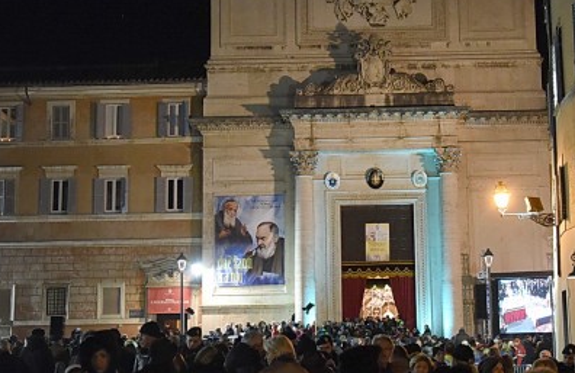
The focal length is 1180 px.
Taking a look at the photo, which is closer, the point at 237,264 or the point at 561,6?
the point at 561,6

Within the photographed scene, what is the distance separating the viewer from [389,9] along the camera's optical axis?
49612mm

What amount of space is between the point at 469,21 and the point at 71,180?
1830cm

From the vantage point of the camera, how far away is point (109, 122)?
51.5 meters

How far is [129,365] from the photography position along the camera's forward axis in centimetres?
1087

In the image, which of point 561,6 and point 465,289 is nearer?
point 561,6

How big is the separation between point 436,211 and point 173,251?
11266 mm

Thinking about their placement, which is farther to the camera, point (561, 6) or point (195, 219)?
point (195, 219)

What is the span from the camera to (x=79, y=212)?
51.2 meters

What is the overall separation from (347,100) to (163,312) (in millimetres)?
11753

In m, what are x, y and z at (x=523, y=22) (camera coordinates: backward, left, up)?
(-49.32, -9.97, 6.94)

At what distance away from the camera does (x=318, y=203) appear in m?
47.4

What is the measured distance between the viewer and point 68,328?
50395 millimetres

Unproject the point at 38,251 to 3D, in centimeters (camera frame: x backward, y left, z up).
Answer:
(-5109, 1052, -275)

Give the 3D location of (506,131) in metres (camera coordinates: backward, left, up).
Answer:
(-48.27, -9.01, 2.27)

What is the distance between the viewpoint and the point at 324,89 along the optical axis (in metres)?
47.5

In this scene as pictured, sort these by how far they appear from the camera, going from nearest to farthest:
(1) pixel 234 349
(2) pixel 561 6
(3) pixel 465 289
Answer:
(1) pixel 234 349 < (2) pixel 561 6 < (3) pixel 465 289

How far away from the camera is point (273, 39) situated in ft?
163

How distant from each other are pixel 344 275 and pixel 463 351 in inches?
1317

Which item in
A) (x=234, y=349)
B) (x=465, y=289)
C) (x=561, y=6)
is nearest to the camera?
(x=234, y=349)

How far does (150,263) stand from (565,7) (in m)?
26.7

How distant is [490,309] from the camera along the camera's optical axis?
40.3 metres

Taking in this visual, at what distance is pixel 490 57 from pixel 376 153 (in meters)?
6.67
